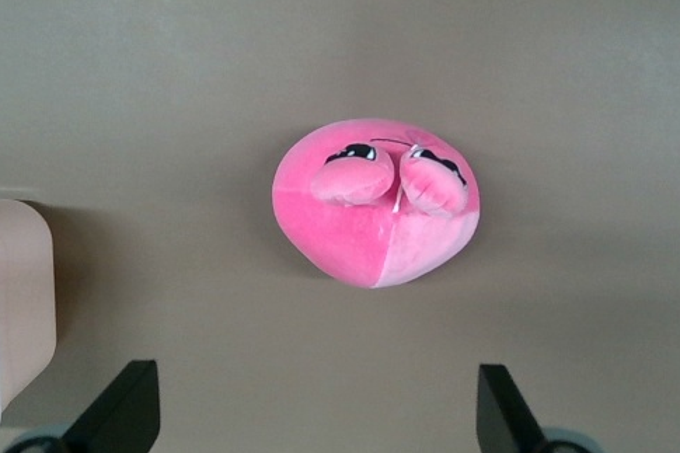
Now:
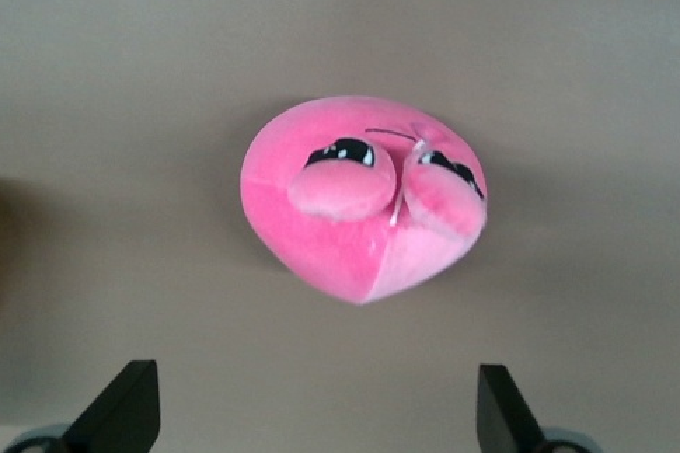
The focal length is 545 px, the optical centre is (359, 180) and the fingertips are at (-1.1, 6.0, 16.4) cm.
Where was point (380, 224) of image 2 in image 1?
[385, 212]
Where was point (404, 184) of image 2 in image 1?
[401, 175]
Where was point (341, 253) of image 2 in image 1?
[356, 240]
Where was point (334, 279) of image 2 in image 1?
[352, 265]
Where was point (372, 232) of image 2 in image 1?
[380, 219]
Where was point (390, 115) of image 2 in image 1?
[390, 128]
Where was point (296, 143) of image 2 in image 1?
[315, 154]
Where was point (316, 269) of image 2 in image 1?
[336, 257]
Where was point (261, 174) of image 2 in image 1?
[288, 184]
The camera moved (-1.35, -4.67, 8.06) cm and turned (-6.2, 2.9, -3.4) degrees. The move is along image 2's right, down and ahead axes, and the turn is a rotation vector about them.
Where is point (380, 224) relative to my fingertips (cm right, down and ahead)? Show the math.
In image 1: (385, 212)
Lens distortion: small
Without the rotation = (385, 212) rotated by (6.2, -2.9, 3.4) degrees = (357, 154)
Disparity in y = 154 − 224 = -70 px
Pixels from centre = 154 − 180 = -26 px
Depth = (focal length × move down − pixels from centre × move ahead) ÷ disparity = (545 × (-4.67) − (-26) × 8.06) ÷ (-70) = (-2545.15 − (-209.56)) ÷ (-70) = -2335.59 ÷ (-70) = 33.4 cm
Right of the camera = (x − centre x) × depth ÷ focal length = (380 − 359) × 33.4 ÷ 545 = 1.3 cm
Down from the camera = (y − centre y) × depth ÷ focal length = (224 − 180) × 33.4 ÷ 545 = 2.7 cm
Offset = (right, down, depth) − fingertips = (1.3, 2.7, 33.4) − (-1.1, 6.0, 16.4) = (2.4, -3.3, 17.0) cm
Between the fingers? no
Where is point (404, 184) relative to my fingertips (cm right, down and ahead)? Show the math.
In image 1: (401, 175)
Lens distortion: small
Without the rotation = (401, 175) rotated by (6.2, -2.9, 3.4) degrees = (375, 118)
Disparity in y = 118 − 184 = -66 px
Pixels from centre = 118 − 180 = -62 px
Depth = (focal length × move down − pixels from centre × move ahead) ÷ disparity = (545 × (-4.67) − (-62) × 8.06) ÷ (-66) = (-2545.15 − (-499.72)) ÷ (-66) = -2045.43 ÷ (-66) = 31.0 cm
Right of the camera = (x − centre x) × depth ÷ focal length = (404 − 359) × 31.0 ÷ 545 = 2.6 cm
Down from the camera = (y − centre y) × depth ÷ focal length = (184 − 180) × 31.0 ÷ 545 = 0.2 cm
Offset = (right, down, depth) − fingertips = (2.6, 0.2, 31.0) − (-1.1, 6.0, 16.4) = (3.7, -5.8, 14.6) cm
Between the fingers? no
